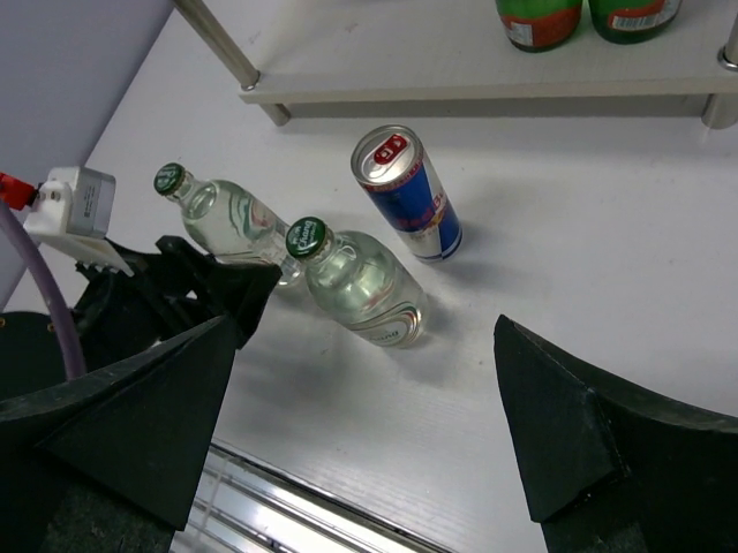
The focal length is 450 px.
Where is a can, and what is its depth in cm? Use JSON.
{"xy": [393, 169], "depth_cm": 30.7}
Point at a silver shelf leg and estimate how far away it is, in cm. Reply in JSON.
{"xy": [224, 43], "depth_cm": 46.9}
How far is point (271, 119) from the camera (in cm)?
56.8
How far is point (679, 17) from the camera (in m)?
0.34
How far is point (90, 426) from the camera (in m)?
0.08
